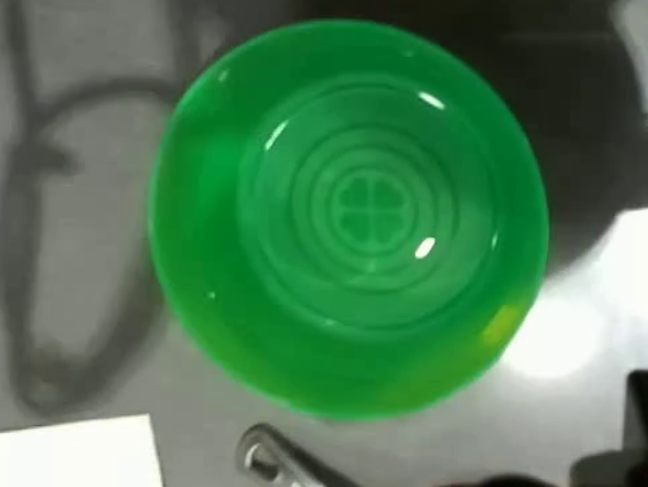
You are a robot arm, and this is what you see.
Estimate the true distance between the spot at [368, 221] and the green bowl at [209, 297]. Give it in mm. 59 millimetres
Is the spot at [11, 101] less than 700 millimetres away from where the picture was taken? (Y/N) Y
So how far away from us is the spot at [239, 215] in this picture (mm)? 346 millimetres
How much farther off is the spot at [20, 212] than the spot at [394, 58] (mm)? 63 millimetres
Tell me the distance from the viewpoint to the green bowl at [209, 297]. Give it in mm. 325 millimetres
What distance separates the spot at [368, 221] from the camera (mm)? 342 millimetres
